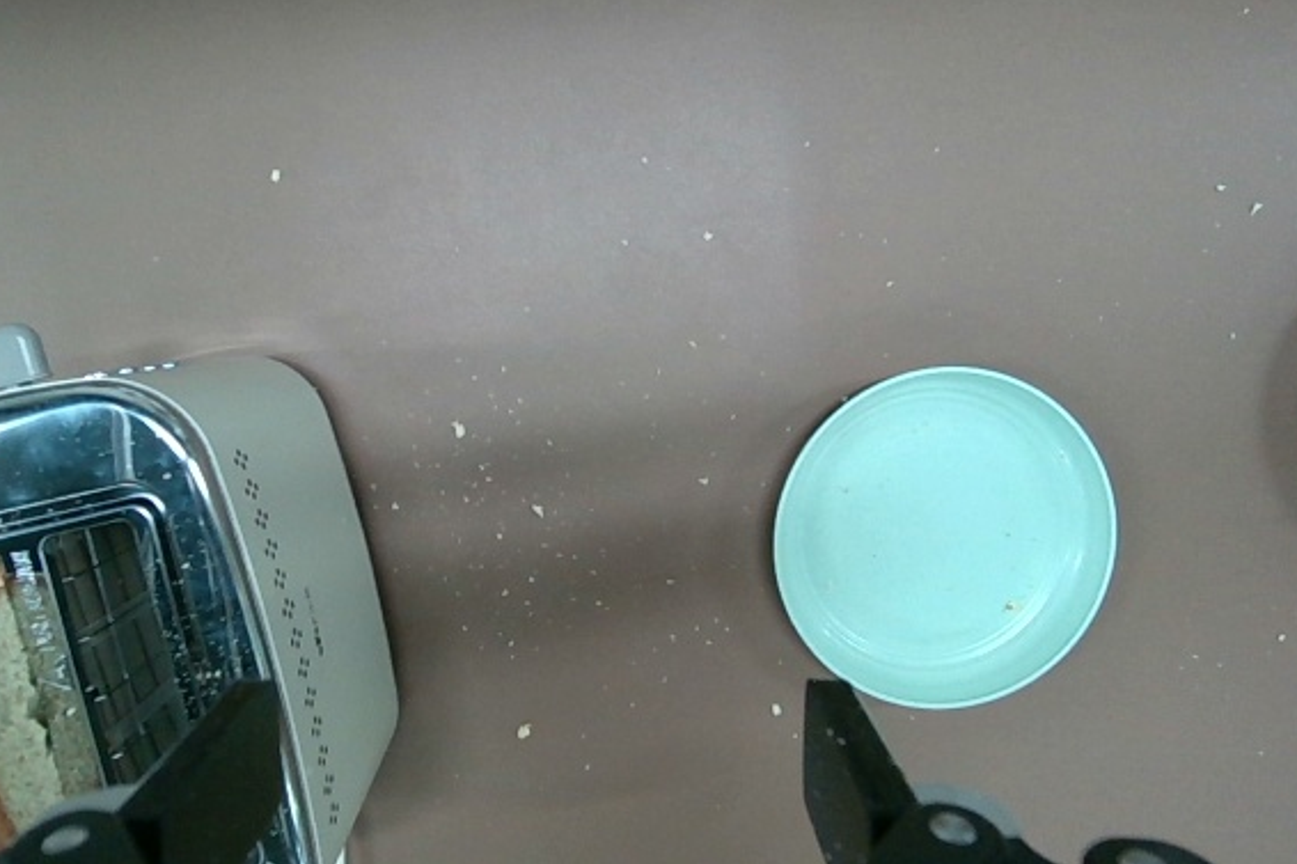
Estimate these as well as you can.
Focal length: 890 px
the blue plate physical width:
8 inches
farther from lens, the blue plate or the toaster:
the blue plate
the toaster seen at (x=163, y=507) to the blue plate seen at (x=947, y=519) straight line:
16 inches
